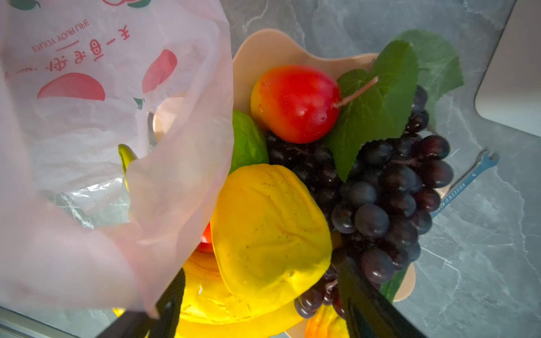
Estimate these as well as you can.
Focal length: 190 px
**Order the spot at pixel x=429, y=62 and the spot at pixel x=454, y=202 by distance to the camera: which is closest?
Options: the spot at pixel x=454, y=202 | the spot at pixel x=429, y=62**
the spot at pixel x=429, y=62

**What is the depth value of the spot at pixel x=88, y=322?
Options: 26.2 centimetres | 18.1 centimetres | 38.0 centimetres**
26.2 centimetres

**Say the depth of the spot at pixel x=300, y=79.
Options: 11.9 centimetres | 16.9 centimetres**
11.9 centimetres

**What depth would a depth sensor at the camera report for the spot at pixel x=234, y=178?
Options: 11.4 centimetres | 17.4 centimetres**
11.4 centimetres

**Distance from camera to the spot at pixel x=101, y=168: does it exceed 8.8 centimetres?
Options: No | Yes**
Yes

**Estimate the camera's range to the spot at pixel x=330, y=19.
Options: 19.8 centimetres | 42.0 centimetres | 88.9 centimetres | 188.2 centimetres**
19.8 centimetres

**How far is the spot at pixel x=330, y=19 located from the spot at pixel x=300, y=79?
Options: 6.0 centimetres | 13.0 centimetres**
13.0 centimetres

